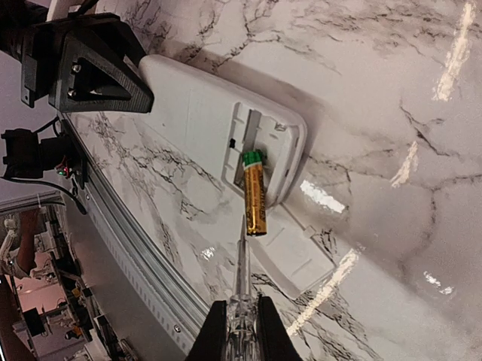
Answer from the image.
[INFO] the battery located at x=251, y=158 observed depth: 12.9 cm
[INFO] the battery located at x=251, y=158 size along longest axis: 4.2 cm
